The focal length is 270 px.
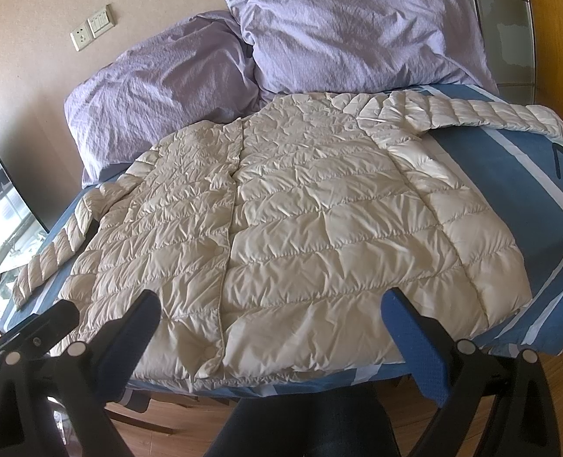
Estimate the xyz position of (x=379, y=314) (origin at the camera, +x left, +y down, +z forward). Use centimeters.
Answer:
(-6.5, 5.7, 16.4)

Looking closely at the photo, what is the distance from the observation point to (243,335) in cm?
17.8

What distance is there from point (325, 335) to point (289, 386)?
56 mm

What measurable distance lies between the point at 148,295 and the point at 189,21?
688 mm

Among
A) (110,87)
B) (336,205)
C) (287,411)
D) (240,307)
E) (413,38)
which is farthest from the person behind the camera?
(110,87)

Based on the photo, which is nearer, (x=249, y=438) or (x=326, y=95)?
(x=249, y=438)

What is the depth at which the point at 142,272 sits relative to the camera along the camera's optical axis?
25.5cm

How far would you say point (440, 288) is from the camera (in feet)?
0.532

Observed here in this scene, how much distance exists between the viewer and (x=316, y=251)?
215 mm

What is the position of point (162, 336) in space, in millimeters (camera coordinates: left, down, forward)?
(96, 89, 190)

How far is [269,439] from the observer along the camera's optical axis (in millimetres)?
306

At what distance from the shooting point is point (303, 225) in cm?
23.9

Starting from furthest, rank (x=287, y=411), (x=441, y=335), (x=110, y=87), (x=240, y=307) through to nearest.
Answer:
(x=110, y=87)
(x=287, y=411)
(x=240, y=307)
(x=441, y=335)

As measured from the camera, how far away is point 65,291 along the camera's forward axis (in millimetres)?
271

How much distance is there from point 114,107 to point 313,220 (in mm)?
630

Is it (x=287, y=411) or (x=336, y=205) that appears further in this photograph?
(x=287, y=411)

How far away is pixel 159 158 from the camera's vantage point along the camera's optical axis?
0.516 meters

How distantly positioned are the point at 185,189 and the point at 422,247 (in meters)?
0.303

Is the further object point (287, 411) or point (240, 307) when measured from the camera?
point (287, 411)

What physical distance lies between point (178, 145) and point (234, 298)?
432 millimetres

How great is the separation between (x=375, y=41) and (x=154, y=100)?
53.5 centimetres

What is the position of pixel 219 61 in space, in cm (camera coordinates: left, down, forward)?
(14.7, -39.8, 53.8)

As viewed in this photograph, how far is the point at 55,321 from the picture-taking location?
0.100 m
